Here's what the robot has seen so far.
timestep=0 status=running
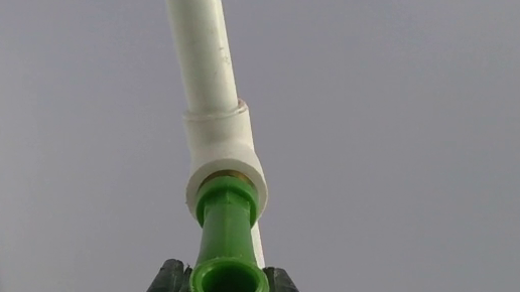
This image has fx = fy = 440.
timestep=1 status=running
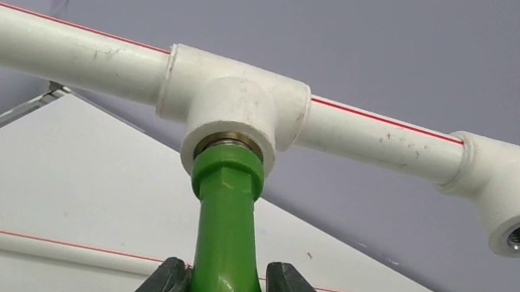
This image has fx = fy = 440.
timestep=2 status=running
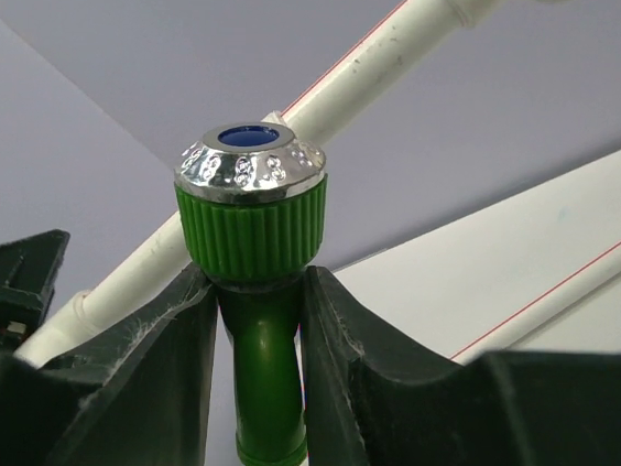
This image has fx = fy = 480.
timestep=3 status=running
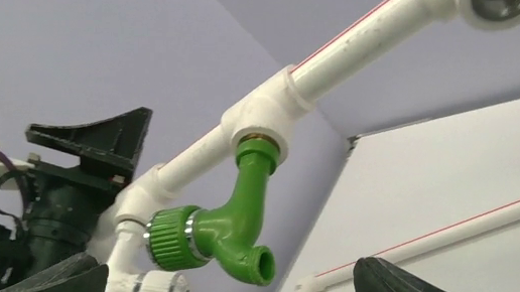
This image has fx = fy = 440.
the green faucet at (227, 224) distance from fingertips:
9 cm.
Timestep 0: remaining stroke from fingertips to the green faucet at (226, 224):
2 cm.
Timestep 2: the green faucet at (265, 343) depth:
12 cm.
